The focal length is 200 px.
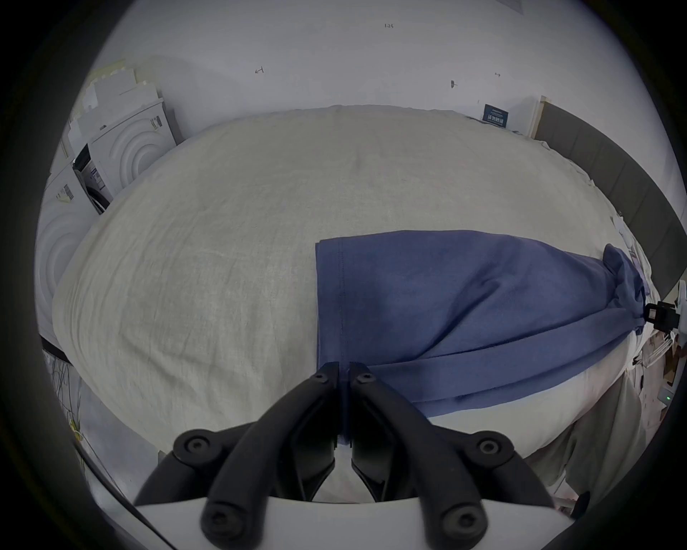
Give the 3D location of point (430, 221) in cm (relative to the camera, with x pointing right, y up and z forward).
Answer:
(9.4, 6.0, 20.4)

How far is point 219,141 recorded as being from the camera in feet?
1.527

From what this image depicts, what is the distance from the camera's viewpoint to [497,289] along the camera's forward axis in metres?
0.135

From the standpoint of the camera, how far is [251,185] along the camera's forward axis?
10.33 inches

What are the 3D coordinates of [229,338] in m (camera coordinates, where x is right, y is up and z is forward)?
(-0.087, -0.048, 0.135)

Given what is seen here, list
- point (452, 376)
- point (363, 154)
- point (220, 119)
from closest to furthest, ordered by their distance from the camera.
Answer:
point (452, 376)
point (363, 154)
point (220, 119)

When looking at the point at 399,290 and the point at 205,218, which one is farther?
the point at 205,218

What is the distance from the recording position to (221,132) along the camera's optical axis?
1.902ft

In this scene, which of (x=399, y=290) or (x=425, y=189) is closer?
(x=399, y=290)

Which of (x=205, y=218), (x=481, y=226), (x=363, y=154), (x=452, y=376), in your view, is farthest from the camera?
(x=363, y=154)

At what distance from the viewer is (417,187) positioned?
0.795 ft

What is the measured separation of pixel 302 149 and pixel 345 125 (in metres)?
0.193

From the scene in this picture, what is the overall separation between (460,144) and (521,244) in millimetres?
358

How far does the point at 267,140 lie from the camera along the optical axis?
0.388m

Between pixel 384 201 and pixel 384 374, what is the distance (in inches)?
7.24

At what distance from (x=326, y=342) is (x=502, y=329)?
134mm

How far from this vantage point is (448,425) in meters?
0.099

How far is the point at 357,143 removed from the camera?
332 millimetres

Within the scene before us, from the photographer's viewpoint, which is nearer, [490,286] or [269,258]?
[490,286]

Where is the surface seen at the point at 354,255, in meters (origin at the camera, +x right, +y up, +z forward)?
(0.008, 0.016, 0.163)

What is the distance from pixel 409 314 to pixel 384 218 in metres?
0.111

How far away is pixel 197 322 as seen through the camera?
0.142 metres

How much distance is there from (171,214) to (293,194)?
0.219 m
